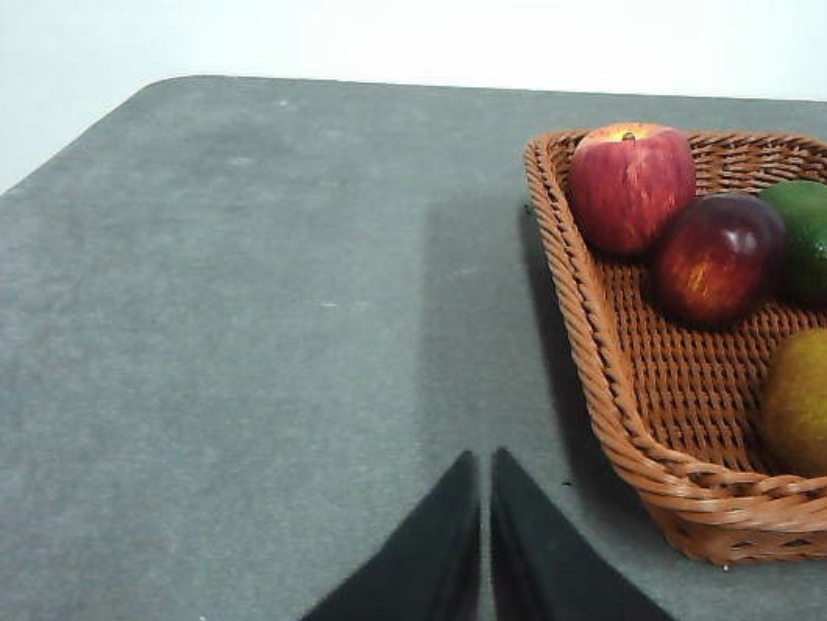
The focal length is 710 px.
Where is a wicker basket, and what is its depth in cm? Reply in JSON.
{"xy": [632, 439], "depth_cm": 20.9}
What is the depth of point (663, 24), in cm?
69.6
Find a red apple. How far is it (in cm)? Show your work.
Position in the image: (632, 183)
Edges: (631, 124), (631, 256)
Span in the image = 256 - 124 = 132 px
Actual span ≈ 7.3 cm
Distance from the camera = focal length · actual span / span in the image = 710 · 7.3 / 132 = 39.3 cm
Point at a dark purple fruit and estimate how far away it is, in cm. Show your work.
Position in the image: (715, 256)
Edges: (653, 260), (784, 260)
Span in the image = 784 - 653 = 131 px
Actual span ≈ 5.9 cm
Distance from the camera = focal length · actual span / span in the image = 710 · 5.9 / 131 = 32.0 cm
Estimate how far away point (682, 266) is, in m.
0.330
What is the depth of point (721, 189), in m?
0.444
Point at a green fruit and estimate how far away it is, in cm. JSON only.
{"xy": [818, 236], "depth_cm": 34.5}
